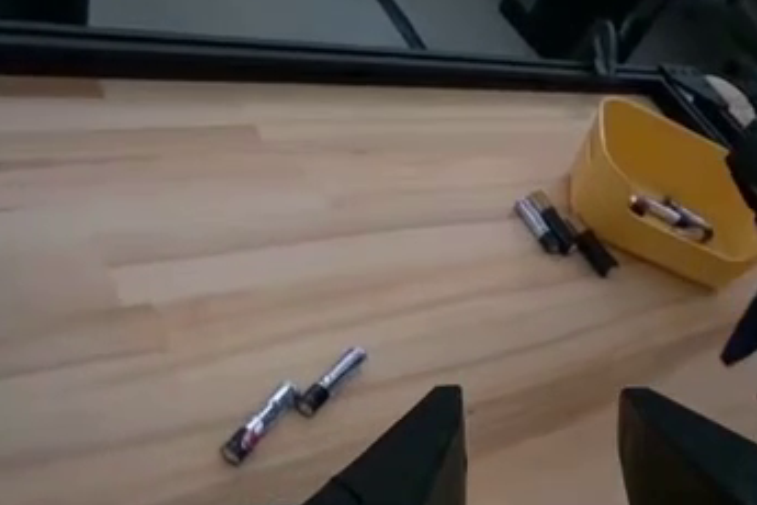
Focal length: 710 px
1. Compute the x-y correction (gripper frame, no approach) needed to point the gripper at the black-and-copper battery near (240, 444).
left: 4.2 inches / down: 4.0 inches
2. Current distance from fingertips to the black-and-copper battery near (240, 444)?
8.4 inches
